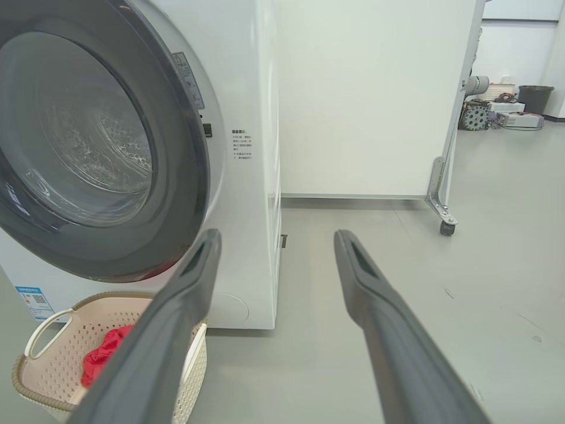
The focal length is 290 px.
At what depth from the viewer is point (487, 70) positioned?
2.592 metres

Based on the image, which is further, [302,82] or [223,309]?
[302,82]

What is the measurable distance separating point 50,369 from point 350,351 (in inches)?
20.75

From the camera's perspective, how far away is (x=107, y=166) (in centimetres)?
46.7

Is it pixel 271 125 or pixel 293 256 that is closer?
pixel 271 125

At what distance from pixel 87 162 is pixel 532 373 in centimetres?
87.4

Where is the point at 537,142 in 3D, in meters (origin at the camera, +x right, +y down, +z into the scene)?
(1.633, -0.448, 1.899)

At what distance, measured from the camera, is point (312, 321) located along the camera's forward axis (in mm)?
643

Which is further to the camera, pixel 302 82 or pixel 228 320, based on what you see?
pixel 302 82

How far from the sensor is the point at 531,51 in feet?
8.178

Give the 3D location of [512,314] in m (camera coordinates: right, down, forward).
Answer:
(0.512, 0.229, 0.661)

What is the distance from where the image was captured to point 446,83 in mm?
866

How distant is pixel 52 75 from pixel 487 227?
3.936ft

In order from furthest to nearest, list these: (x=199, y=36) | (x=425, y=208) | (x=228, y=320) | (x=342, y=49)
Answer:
1. (x=425, y=208)
2. (x=342, y=49)
3. (x=228, y=320)
4. (x=199, y=36)

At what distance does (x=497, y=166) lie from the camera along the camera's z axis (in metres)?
1.508

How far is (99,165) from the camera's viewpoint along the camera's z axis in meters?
0.469

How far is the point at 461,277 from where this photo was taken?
2.543ft

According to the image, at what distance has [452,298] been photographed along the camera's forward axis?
2.329 feet

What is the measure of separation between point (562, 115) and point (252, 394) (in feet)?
10.522

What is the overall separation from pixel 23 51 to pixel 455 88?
3.324 feet

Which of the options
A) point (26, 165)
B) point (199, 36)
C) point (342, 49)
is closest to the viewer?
point (199, 36)

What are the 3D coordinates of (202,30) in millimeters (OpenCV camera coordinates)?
(-95, -215, 334)

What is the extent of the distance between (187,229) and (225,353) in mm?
306
